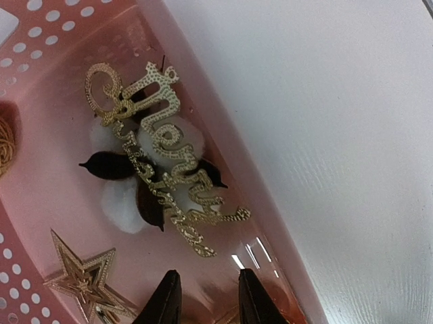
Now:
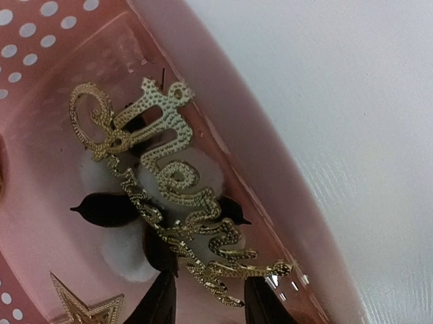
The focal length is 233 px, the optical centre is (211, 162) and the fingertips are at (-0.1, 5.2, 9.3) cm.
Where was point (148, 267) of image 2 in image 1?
[139, 219]
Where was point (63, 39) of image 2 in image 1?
[81, 25]
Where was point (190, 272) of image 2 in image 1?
[173, 224]
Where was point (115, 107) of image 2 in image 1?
[124, 82]
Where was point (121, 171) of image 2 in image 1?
[124, 134]
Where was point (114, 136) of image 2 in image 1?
[121, 105]
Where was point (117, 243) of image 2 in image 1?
[115, 195]
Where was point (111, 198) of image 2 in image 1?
[114, 156]
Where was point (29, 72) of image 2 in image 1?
[49, 51]
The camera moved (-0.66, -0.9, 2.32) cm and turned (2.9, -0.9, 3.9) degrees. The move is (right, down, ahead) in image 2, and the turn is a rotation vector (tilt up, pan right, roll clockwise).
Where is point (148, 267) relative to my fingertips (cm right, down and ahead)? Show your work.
Match in image 1: (139, 219)
Lens distortion: too large to triangulate
Depth by eye ≈ 10.0 cm
Right of the camera ≈ -3.0 cm
Down from the camera ≈ 5.0 cm
Offset = (right, down, depth) - fingertips = (-3.0, 5.0, 10.0) - (-0.1, 5.2, 9.3) = (-2.9, -0.2, 0.7) cm
If I closed now, would that point be between the fingertips? maybe
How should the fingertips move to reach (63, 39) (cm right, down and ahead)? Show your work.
Match in image 1: (81, 25)
Lens distortion: too large to triangulate
Depth by eye ≈ 9.3 cm
Right of the camera ≈ -7.8 cm
Down from the camera ≈ -6.5 cm
Offset = (right, down, depth) - fingertips = (-7.8, -6.5, 9.3) - (-0.1, 5.2, 9.3) = (-7.7, -11.7, 0.0) cm
If I closed now, would that point be between the fingertips? no
